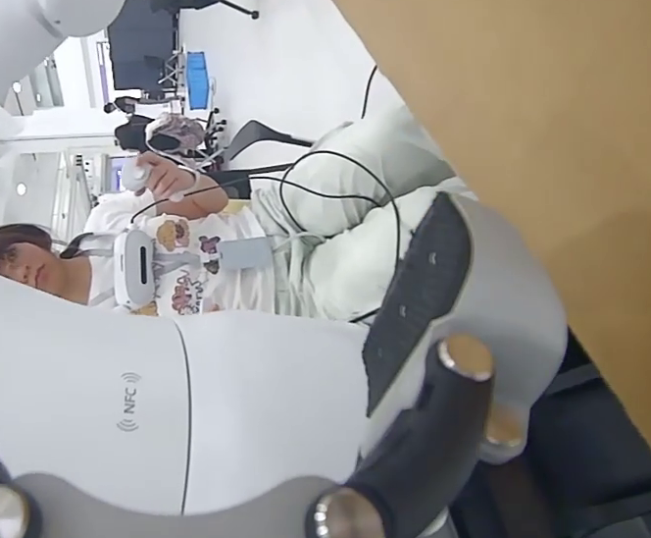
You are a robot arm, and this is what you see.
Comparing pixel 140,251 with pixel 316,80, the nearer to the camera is pixel 140,251.
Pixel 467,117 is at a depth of 17 cm.
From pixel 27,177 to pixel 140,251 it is 596 cm.
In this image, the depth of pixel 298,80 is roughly 242 cm.
